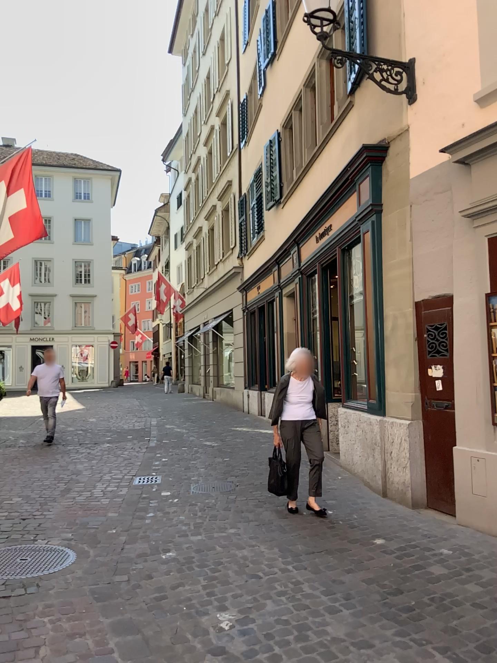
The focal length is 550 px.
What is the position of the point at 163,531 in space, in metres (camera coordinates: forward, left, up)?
(4.54, 0.71, -1.66)

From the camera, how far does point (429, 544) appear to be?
400 centimetres

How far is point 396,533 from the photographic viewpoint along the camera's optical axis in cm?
427

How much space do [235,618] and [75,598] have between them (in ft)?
3.29

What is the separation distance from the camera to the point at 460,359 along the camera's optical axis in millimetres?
4492

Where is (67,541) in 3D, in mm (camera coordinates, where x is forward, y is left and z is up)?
(4301, 1421, -1650)

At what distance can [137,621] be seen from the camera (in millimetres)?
3039

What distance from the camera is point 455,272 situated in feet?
15.0

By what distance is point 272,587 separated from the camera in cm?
340

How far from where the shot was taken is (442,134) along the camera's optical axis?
476 cm

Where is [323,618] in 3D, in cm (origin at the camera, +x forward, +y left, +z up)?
(297, -40, -156)

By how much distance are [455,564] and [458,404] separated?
1343 millimetres

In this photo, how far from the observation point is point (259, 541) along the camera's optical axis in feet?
13.9

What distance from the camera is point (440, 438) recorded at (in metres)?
4.73
